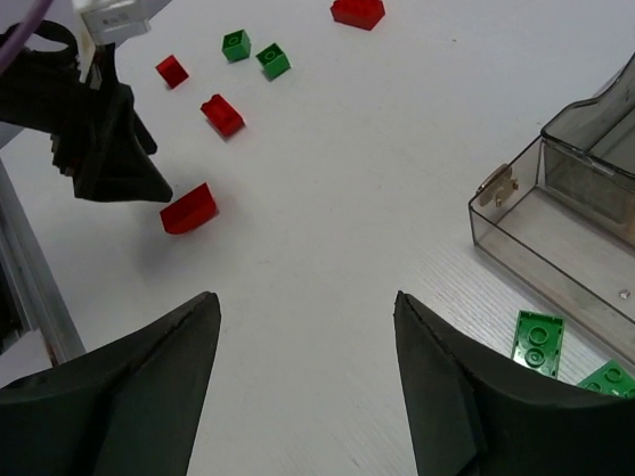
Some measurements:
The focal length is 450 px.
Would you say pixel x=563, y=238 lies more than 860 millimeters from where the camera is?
No
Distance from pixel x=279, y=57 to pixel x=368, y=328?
Estimated: 366 millimeters.
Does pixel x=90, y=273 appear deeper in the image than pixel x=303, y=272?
Yes
